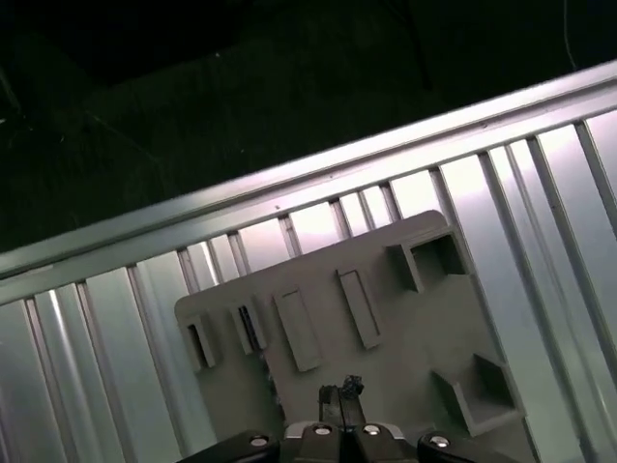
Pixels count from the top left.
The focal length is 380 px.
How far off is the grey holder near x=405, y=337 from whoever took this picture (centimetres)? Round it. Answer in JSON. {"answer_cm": 27}
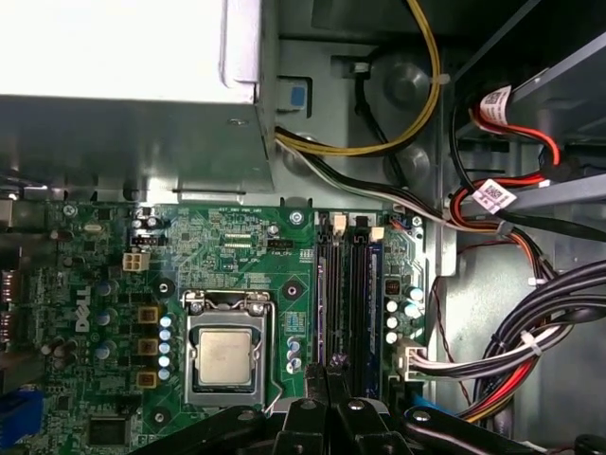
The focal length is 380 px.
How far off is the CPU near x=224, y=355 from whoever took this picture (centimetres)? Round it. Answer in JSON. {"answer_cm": 21}
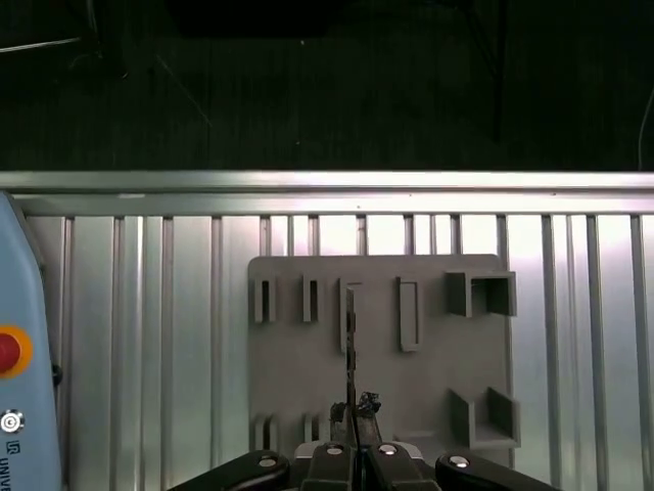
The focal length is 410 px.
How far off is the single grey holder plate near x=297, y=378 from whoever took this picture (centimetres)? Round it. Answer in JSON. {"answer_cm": 32}
